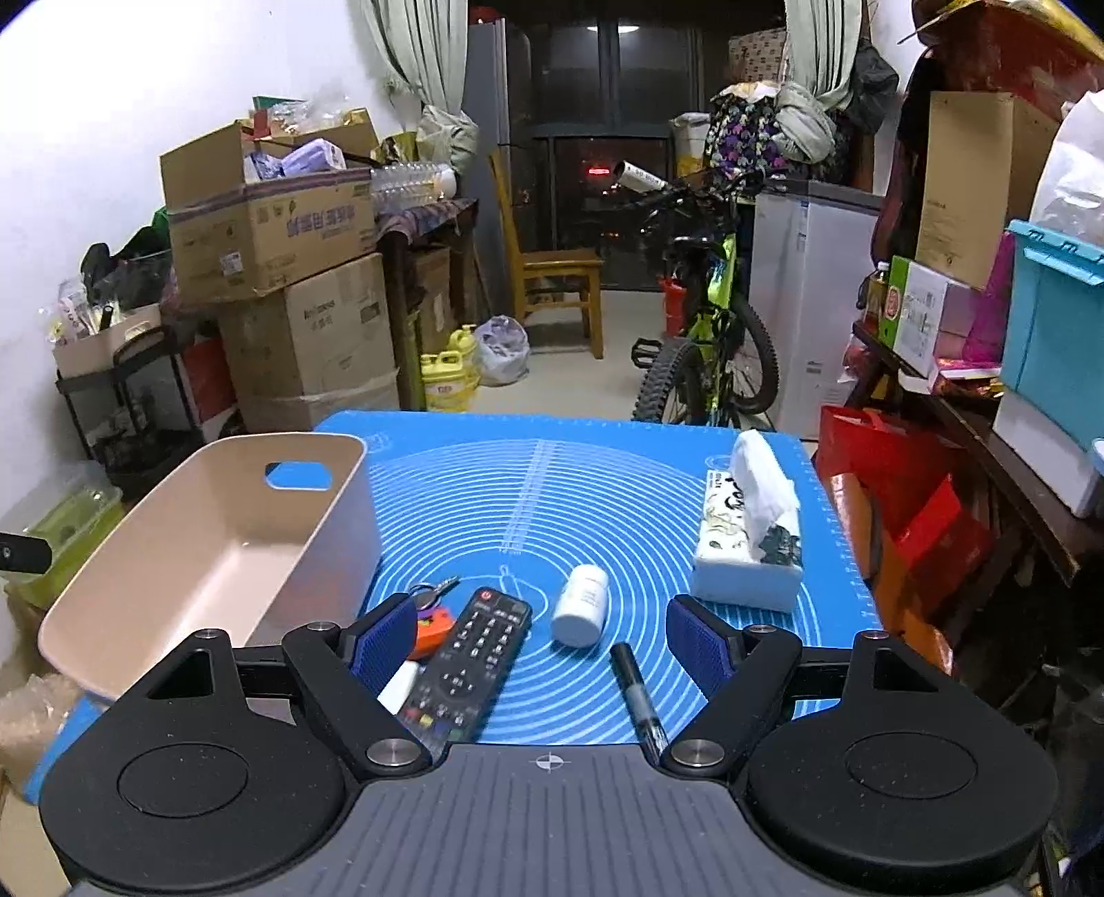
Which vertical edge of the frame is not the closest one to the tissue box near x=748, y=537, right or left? left
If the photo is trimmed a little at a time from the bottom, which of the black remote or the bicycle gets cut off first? the black remote
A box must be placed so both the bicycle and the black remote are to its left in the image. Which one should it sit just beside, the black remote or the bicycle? the bicycle
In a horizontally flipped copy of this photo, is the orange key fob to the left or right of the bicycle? right
